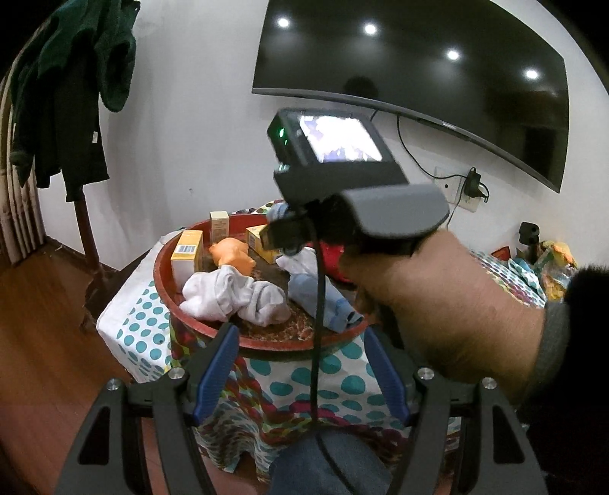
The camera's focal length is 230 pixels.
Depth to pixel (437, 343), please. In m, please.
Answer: Close to 0.093 m.
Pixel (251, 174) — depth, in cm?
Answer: It's 66.0 cm away.
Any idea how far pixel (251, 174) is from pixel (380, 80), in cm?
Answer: 45.0 cm
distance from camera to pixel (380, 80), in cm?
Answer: I'd estimate 38.4 cm.
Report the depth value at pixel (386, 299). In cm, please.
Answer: Roughly 11.3 cm from the viewpoint.
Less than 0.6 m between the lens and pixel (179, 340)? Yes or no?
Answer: yes
